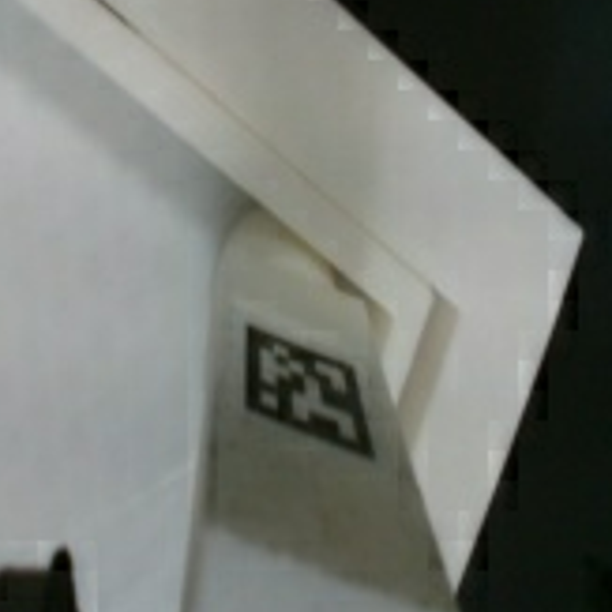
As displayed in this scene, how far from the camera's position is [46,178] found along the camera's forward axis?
5.64 inches

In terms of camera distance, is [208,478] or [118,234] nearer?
[208,478]

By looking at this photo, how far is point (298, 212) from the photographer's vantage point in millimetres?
125

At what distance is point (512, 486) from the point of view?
6.81 inches

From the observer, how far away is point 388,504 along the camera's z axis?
8.2 cm

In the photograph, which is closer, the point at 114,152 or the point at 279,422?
the point at 279,422

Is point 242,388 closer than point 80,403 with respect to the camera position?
Yes

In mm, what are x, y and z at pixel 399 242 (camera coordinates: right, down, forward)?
(20, -8, 128)

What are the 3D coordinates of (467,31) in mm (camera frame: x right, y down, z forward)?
(40, -38, 149)

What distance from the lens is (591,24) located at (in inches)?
5.97

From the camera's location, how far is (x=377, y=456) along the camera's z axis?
0.090 meters

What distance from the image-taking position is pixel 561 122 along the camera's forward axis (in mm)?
155

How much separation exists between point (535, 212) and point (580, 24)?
0.040 metres

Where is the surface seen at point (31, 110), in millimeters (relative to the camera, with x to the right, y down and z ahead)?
(-66, -26, 140)

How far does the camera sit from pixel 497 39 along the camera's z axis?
0.150 metres

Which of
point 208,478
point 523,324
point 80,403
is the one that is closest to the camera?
point 208,478

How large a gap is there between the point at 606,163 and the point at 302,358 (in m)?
0.100

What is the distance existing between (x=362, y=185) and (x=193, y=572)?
0.227 feet

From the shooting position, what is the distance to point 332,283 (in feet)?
0.429

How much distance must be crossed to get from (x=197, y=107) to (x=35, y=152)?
49 millimetres

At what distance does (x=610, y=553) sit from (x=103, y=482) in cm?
14.7

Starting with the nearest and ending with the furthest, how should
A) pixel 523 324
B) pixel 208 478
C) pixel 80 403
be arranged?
pixel 208 478 → pixel 523 324 → pixel 80 403

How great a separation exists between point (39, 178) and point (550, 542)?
5.97 inches
